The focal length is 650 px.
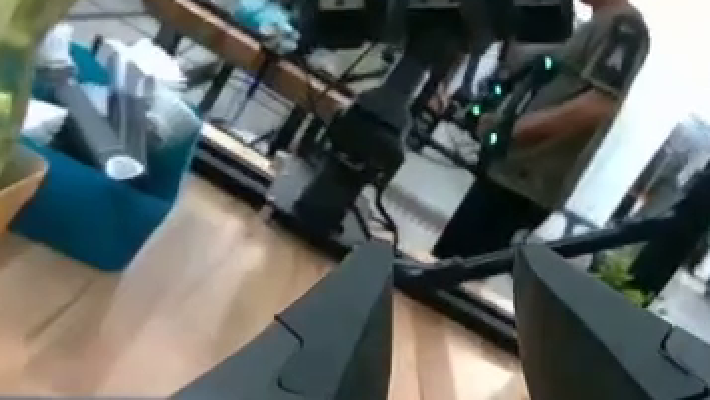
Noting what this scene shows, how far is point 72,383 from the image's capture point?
36.5cm

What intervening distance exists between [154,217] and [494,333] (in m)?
0.450

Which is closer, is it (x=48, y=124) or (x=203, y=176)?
(x=48, y=124)

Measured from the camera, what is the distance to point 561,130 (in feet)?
6.098

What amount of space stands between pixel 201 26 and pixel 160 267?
1336 mm

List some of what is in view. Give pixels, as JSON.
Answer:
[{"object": "person", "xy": [571, 80]}]

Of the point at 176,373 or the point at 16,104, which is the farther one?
the point at 176,373

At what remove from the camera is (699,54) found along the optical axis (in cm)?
346.9

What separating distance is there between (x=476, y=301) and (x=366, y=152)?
239 mm

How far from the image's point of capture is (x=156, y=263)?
1.688ft

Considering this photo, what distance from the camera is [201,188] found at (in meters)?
0.691

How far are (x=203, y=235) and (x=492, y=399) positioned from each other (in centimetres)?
31.7

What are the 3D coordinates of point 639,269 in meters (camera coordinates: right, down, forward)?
(0.322, 0.079, 0.709)

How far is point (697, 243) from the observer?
0.699 m

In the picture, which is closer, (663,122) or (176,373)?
(176,373)

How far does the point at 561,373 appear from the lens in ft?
0.269

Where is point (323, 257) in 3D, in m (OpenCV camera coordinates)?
(-0.033, 0.061, 0.707)

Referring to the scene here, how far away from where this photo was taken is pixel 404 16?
1.499ft
